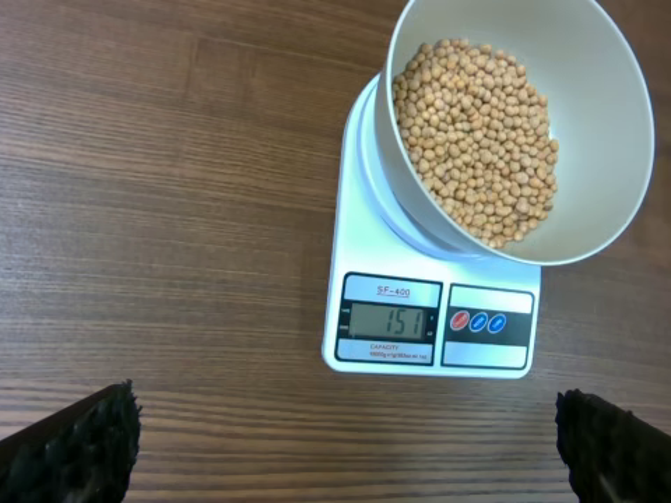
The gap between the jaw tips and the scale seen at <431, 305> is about 206 mm.
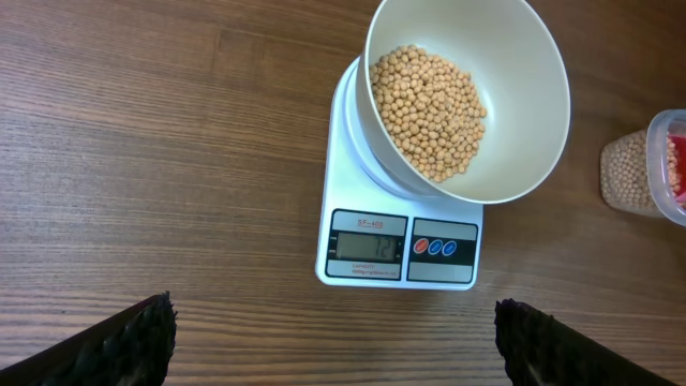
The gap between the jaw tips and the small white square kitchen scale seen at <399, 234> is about 207 mm.
